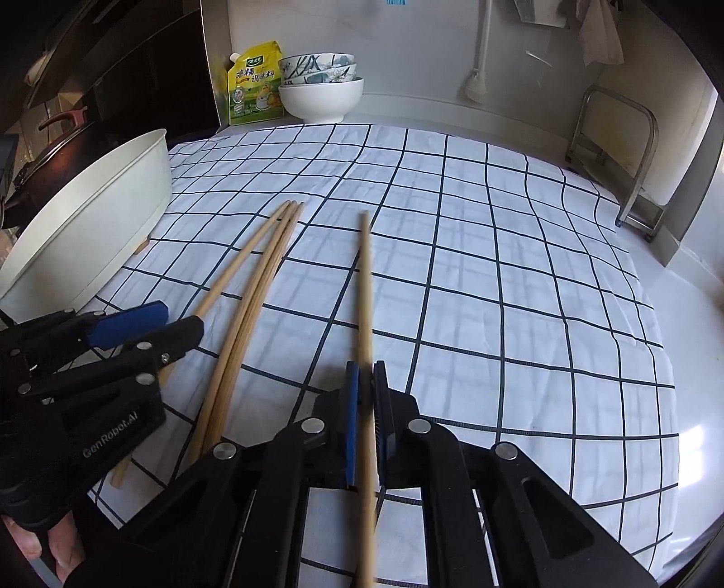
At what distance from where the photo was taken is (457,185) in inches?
9.54

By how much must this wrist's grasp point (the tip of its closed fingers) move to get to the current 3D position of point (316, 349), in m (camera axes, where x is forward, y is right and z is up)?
(0.009, -0.025, 0.016)

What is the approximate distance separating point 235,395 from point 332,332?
0.060 m

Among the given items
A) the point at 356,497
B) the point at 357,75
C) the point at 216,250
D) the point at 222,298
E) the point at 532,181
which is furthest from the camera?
the point at 357,75

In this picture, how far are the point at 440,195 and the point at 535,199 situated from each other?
0.376 ft

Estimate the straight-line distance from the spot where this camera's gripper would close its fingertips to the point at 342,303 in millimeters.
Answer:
49

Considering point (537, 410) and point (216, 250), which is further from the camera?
point (216, 250)

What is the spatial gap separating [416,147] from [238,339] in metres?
0.273

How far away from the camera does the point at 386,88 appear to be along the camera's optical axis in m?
0.376

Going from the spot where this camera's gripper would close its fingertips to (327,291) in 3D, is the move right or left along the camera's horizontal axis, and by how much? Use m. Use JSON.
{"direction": "left", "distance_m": 0.022}

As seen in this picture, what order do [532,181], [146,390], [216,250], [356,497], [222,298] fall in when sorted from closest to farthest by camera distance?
[146,390]
[356,497]
[222,298]
[216,250]
[532,181]

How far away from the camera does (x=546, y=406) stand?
11.4 centimetres

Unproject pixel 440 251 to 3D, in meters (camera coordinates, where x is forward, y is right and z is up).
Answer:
(0.183, 0.052, 0.039)

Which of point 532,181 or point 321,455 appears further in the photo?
point 532,181

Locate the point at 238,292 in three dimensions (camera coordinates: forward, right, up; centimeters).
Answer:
(16.0, -7.8, 1.0)

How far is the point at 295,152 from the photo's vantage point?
0.939ft

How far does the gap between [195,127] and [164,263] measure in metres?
0.464

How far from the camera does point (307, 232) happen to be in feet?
0.638

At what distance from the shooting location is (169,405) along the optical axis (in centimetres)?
11.5

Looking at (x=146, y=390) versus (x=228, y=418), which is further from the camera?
(x=228, y=418)

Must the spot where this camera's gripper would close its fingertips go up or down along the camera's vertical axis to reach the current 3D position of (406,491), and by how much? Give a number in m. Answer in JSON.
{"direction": "down", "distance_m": 0.039}

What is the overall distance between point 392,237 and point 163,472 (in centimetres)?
20.3

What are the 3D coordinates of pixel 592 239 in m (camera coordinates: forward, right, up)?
(0.200, 0.226, 0.068)

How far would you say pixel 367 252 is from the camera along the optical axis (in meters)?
0.179

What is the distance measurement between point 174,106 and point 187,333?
596 mm

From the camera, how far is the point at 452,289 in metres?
0.162

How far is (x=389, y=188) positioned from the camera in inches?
9.17
